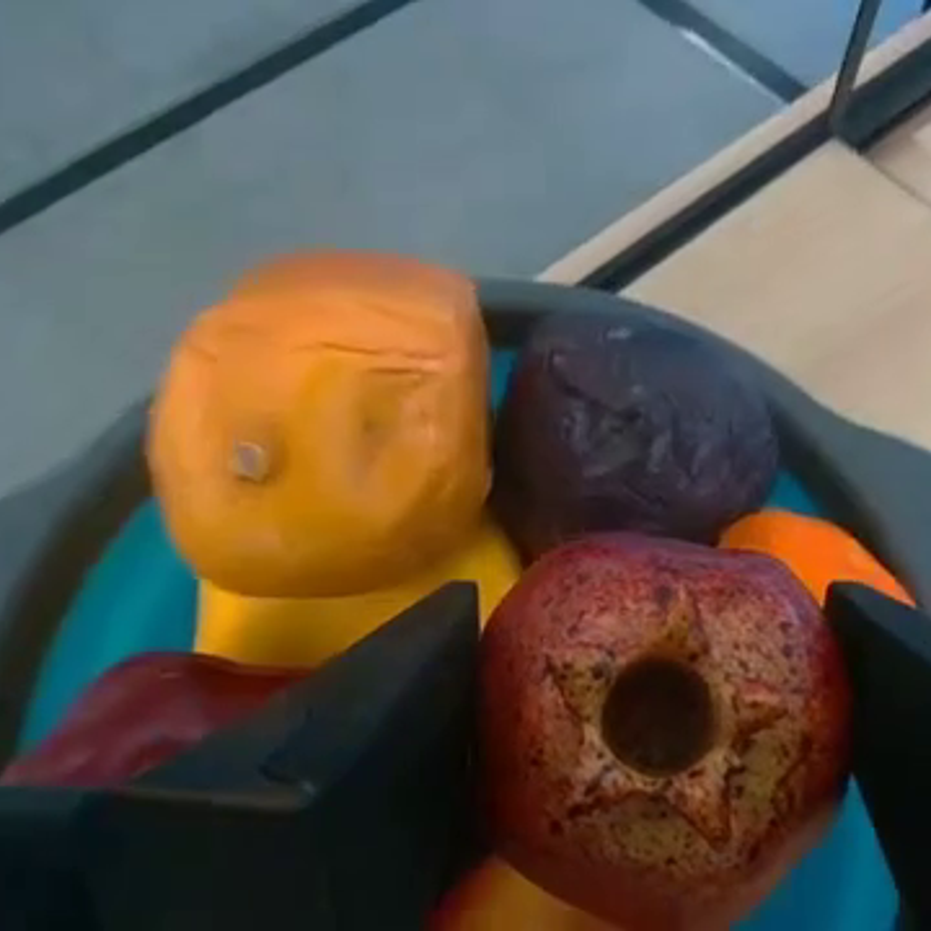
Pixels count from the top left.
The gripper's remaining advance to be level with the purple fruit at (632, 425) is 0.05 metres.
